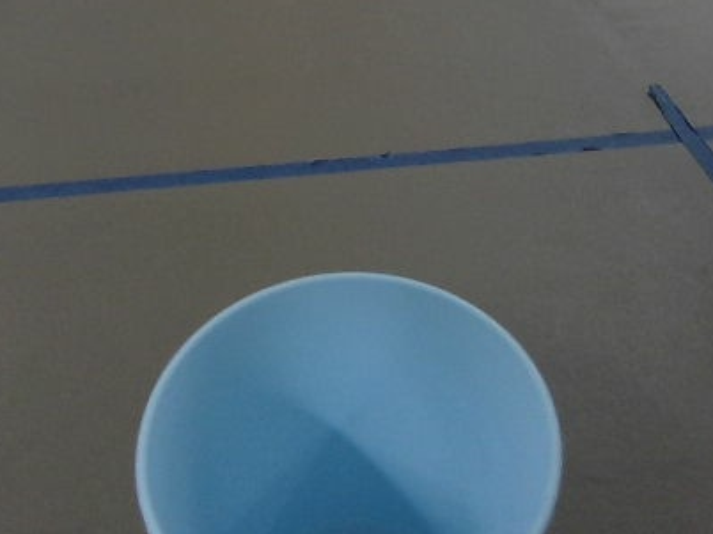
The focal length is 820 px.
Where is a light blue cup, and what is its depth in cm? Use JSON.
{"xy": [350, 446], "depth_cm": 20.0}
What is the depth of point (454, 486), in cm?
19.4
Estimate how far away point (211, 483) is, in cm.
17.7
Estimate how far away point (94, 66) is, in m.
0.408
